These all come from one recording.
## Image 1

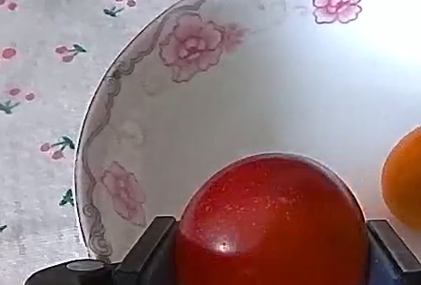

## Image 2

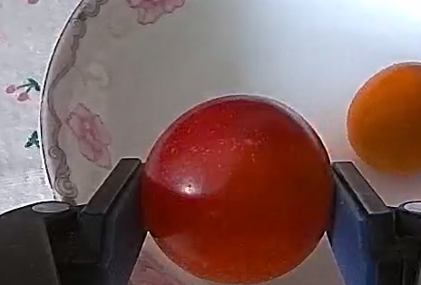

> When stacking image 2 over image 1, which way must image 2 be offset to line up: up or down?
down
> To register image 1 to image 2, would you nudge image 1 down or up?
up
